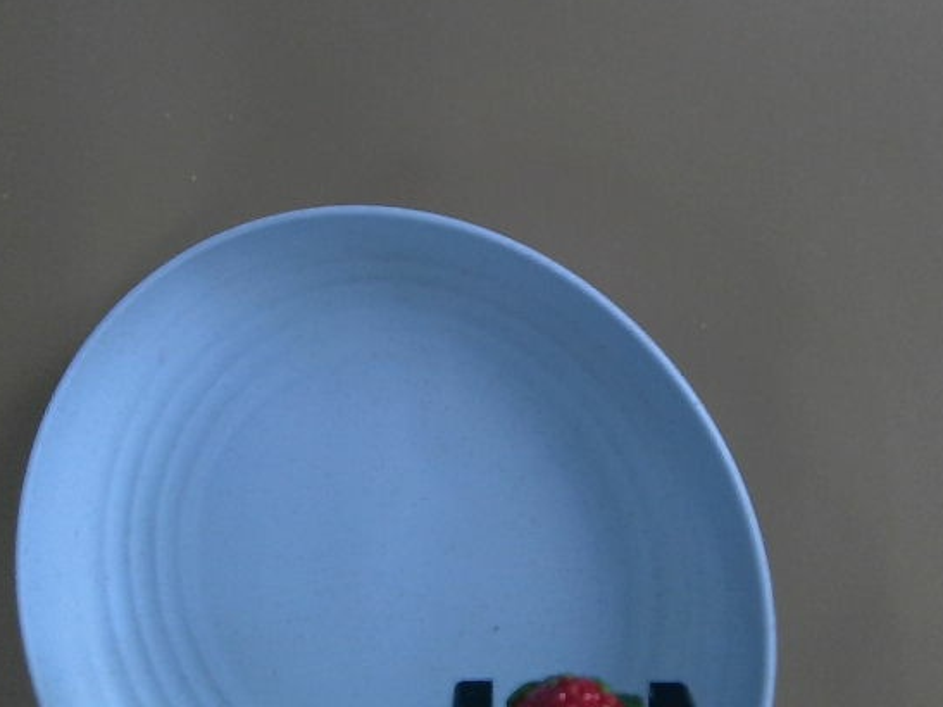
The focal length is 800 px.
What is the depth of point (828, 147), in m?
0.225
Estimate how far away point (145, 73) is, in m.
0.274
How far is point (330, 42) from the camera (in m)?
0.259
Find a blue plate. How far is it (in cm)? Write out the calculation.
Position in the image: (364, 457)
Edges: (31, 456), (728, 456)
Span in pixels = 728 - 31 = 697 px
Actual span ~ 20.9 cm
Depth = focal length * actual span / span in pixels = 800 * 20.9 / 697 = 24.0 cm
